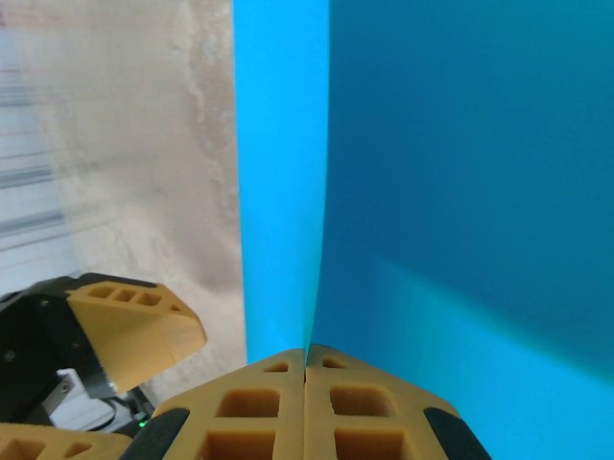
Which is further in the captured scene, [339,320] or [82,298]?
[82,298]

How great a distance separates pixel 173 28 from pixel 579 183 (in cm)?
17.1

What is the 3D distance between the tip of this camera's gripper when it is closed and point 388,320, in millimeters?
37

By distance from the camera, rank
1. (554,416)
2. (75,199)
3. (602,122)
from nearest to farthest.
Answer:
1. (602,122)
2. (554,416)
3. (75,199)

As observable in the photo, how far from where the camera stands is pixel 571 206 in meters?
0.074

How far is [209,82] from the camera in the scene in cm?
16.0

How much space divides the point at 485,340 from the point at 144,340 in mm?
150

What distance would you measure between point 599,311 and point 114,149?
0.303 m

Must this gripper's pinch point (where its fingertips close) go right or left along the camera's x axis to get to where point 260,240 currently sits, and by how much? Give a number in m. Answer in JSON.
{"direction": "left", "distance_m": 0.020}

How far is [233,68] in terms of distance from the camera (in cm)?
14.4

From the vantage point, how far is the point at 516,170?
7.9 cm

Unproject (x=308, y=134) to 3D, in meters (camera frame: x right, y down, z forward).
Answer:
(0.001, -0.030, 0.123)

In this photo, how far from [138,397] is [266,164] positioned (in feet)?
1.540

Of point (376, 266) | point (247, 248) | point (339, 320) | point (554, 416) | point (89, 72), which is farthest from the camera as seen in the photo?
point (89, 72)

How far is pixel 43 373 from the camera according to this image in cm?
17.8

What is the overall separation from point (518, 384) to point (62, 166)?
539 millimetres

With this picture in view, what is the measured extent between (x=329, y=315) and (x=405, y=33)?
0.096 metres

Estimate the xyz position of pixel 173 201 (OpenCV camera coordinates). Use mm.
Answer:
(-79, -16, 228)

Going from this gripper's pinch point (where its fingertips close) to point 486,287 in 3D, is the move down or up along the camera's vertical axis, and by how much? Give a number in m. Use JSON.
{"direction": "up", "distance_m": 0.019}

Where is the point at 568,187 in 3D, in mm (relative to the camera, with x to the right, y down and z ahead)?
(51, -8, 73)

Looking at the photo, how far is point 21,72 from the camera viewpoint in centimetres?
50.8

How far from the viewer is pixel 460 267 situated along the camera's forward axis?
0.096 m

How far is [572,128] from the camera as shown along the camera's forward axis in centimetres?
7.0

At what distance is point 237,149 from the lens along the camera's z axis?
0.158 meters

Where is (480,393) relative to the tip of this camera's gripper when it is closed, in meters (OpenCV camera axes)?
(0.047, 0.011, 0.008)

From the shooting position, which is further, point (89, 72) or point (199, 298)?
point (89, 72)

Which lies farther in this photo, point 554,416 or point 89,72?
point 89,72
